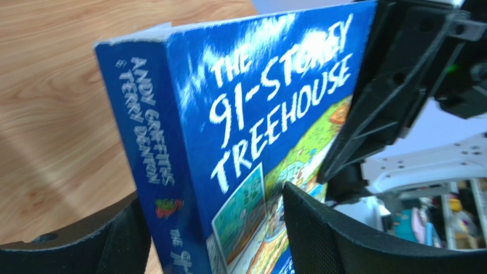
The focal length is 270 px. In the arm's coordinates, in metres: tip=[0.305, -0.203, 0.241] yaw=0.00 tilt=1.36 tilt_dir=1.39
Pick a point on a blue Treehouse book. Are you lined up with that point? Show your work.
Blue Treehouse book: at (231, 89)
Where the gripper would land if it went straight down: (220, 188)
Offset right in the picture: about -0.043 m (as if seen from straight overhead; perspective puts the point's pixel right of the landing spot)
Offset up in the picture: about 0.012 m
Picture right, in the arm's axes = (cos(yaw), sin(yaw)) = (cos(0.00), sin(0.00)) = (1.000, 0.000)
Picture up, in the arm's axes = (-sin(yaw), cos(yaw)) = (0.000, 1.000)
Move = offset right * picture right + offset up * picture up = -0.043 * (1.000, 0.000) + 0.012 * (0.000, 1.000) = (-0.043, 0.012) m
New position = tip + move = (0.305, -0.203) + (-0.043, 0.012) = (0.262, -0.191) m
Distance to move = sqrt((-0.043)^2 + 0.012^2) = 0.045 m
Lined up (within 0.02 m)? 0.045 >= 0.02, so no
